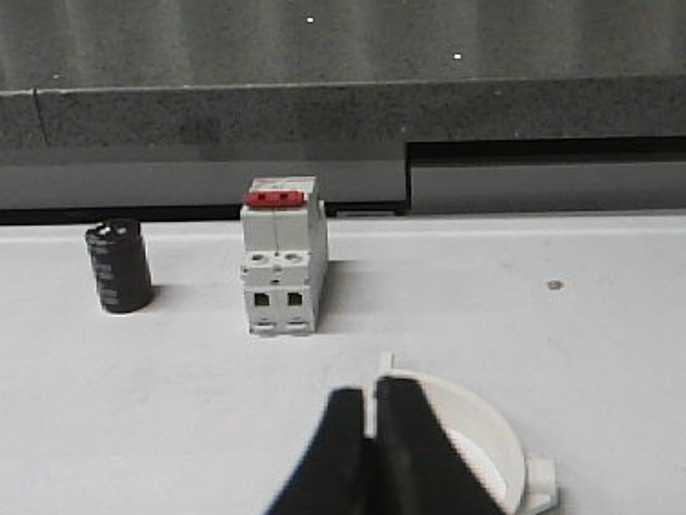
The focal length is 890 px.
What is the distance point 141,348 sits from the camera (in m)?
0.48

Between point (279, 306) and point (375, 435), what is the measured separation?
0.37 metres

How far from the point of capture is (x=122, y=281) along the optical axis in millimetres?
499

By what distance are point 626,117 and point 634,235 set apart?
0.239 ft

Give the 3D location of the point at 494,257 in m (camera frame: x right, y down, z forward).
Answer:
(0.090, 0.000, 0.534)

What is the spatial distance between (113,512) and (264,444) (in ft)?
0.22

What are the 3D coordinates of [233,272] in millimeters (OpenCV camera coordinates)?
(-65, 9, 541)

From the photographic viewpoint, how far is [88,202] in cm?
61.3

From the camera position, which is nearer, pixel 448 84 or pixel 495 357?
pixel 495 357

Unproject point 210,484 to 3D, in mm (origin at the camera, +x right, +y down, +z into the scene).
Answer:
(-55, 95, 384)

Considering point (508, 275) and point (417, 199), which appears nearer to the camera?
point (508, 275)

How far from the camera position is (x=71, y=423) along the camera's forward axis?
16.82 inches

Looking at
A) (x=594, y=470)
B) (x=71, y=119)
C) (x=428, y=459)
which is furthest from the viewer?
(x=71, y=119)

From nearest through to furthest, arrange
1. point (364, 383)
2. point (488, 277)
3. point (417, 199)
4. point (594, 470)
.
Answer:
point (594, 470)
point (364, 383)
point (488, 277)
point (417, 199)

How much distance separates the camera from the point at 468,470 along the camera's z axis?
0.292 ft

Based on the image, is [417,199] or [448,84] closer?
[448,84]

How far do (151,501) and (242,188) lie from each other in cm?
26.0

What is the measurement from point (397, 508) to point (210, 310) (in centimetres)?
42.3

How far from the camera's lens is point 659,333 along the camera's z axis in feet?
1.49

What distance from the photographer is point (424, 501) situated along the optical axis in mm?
85

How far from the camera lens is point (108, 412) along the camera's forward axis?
1.418ft

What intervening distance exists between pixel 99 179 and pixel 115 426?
228 mm

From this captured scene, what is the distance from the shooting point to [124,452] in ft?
1.33
